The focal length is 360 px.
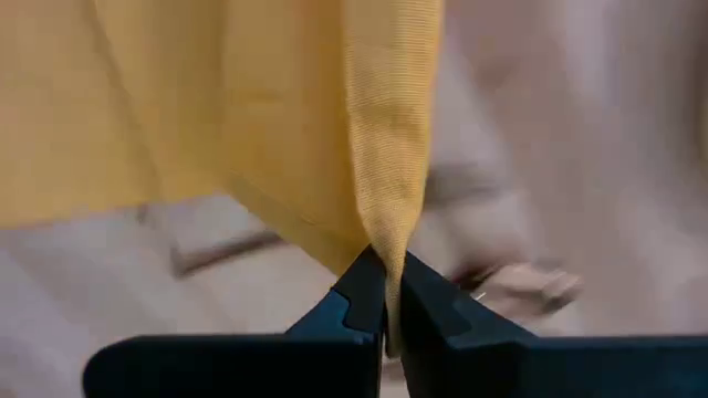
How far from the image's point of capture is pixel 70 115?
6.77 inches

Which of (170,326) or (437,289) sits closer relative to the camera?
(437,289)

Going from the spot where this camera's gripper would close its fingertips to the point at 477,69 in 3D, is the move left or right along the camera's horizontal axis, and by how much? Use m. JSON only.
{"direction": "right", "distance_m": 0.044}

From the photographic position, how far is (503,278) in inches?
7.84

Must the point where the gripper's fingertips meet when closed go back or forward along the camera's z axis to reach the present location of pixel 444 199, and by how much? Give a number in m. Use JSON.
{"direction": "forward", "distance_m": 0.073}

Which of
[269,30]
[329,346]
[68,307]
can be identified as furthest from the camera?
[68,307]

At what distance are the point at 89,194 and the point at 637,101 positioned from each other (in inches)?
10.76

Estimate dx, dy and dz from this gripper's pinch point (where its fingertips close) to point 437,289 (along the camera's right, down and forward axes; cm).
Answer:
(0.7, 0.0, -3.4)

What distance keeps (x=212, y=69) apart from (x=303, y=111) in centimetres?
4.7

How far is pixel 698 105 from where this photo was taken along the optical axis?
16.0 cm

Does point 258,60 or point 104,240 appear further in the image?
point 104,240

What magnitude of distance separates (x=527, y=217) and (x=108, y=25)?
21.6cm

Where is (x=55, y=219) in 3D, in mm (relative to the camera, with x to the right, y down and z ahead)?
(-164, 11, 195)

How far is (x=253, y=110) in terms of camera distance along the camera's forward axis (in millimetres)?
162

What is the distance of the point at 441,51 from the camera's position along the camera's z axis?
0.15 m

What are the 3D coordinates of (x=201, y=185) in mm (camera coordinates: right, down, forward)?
(-78, -8, 184)

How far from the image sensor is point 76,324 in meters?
0.23

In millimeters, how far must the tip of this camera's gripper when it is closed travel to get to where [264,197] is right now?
91

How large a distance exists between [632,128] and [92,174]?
26.6 centimetres

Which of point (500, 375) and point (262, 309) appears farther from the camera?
point (262, 309)

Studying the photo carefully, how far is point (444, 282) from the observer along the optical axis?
7.9 centimetres

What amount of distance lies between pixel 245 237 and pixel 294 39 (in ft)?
0.34

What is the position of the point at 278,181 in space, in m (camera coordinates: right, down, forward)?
(-0.036, -0.009, 0.172)

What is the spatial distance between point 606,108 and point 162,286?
0.826 feet

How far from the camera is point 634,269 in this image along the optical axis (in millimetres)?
195

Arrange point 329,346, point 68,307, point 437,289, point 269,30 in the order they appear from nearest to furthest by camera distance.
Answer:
point 329,346 → point 437,289 → point 269,30 → point 68,307

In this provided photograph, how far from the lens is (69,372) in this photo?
0.24 m
